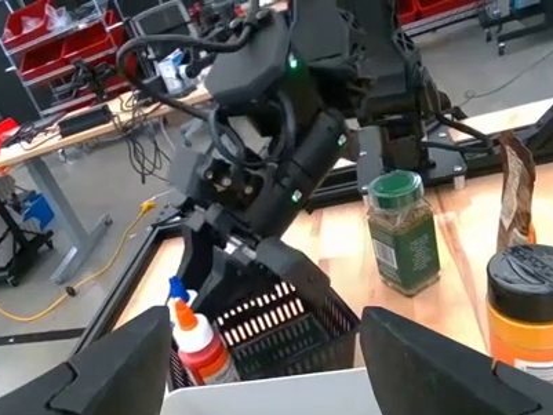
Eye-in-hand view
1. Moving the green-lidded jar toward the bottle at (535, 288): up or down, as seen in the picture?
down
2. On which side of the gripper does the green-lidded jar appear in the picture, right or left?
right
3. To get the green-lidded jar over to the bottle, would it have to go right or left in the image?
right
